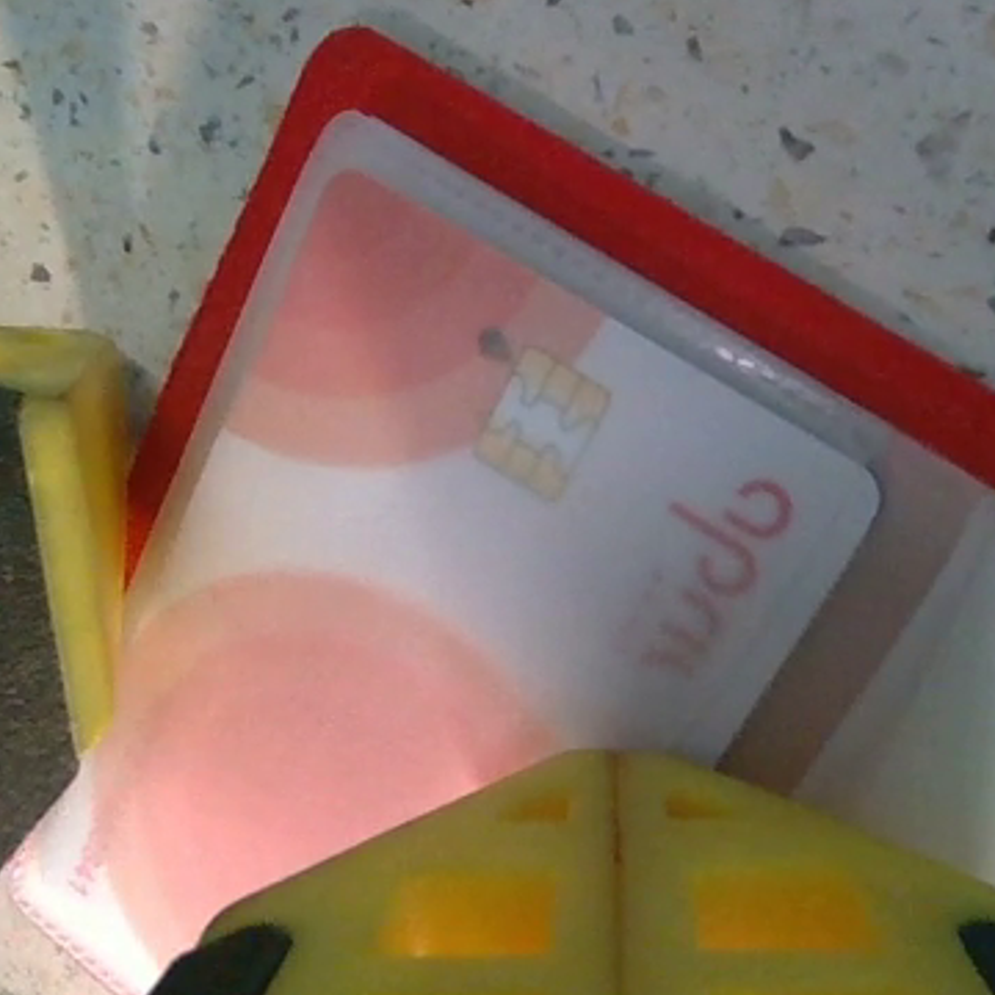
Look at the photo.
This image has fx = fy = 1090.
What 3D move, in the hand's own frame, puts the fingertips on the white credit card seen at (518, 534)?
left: 0.9 centimeters / up: 1.8 centimeters / forward: 1.5 centimeters
